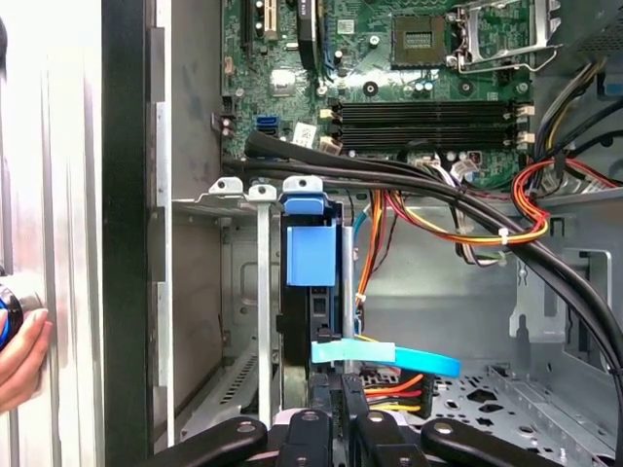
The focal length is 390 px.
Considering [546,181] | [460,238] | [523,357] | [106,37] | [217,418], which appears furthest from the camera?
[523,357]

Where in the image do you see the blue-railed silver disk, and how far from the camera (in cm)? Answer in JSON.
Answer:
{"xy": [311, 258], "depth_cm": 16.9}

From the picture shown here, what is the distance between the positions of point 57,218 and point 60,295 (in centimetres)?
6.9

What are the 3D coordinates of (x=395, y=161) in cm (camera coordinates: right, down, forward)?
(5.4, -4.9, 24.9)

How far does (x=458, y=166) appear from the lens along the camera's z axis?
291 mm

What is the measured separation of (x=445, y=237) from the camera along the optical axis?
9.25 inches

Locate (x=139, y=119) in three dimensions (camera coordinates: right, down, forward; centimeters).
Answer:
(-7.0, -4.9, 15.6)

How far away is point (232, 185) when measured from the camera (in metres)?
0.170

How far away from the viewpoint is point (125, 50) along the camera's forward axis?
0.157m

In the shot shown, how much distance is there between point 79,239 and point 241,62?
21.2 cm

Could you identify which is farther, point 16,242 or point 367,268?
point 16,242

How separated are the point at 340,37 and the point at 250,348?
0.267 m

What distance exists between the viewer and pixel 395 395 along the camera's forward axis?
0.179 meters

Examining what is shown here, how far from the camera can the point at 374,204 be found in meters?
0.251

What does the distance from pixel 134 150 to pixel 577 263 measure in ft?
1.063

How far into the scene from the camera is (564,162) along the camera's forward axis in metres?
0.257

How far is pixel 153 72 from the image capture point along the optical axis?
0.161 meters

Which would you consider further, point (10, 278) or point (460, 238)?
point (10, 278)
